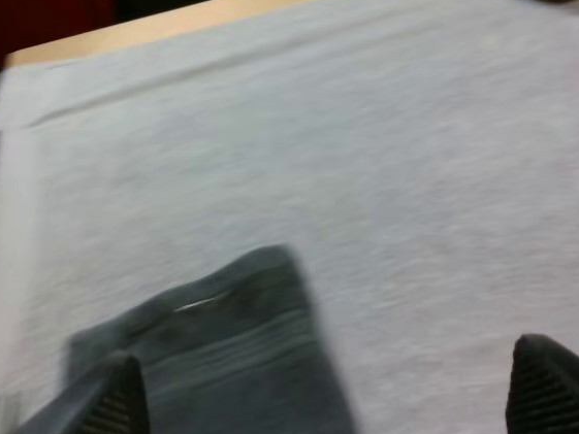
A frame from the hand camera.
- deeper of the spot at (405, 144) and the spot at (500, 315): The spot at (405, 144).
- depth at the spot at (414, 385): 34.4 centimetres.
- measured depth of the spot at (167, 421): 31.5 centimetres.
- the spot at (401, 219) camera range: 42.9 centimetres.
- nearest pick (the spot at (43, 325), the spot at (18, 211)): The spot at (43, 325).
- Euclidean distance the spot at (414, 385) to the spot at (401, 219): 12.5 centimetres.
